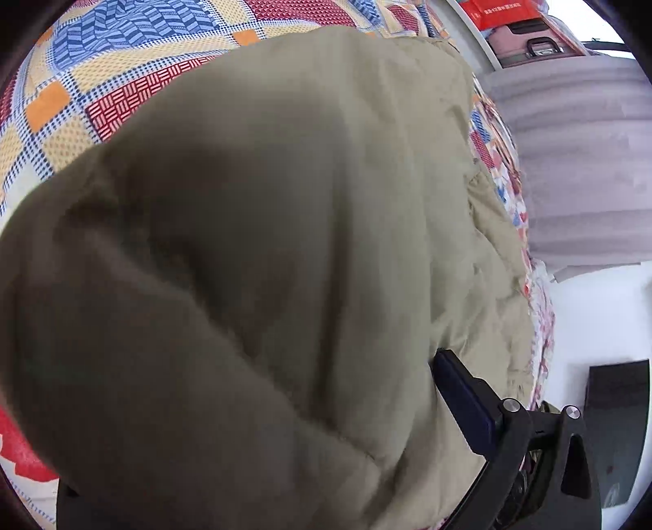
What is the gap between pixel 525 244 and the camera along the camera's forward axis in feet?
2.21

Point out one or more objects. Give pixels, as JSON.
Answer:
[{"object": "large khaki padded garment", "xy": [285, 245]}, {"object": "patchwork bedspread", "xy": [122, 80]}]

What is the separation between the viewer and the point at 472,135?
1.026 ft

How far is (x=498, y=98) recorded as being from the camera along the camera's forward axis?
0.54 metres

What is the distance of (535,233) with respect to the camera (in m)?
0.87

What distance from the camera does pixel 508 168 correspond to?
595 mm

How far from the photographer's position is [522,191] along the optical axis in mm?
753
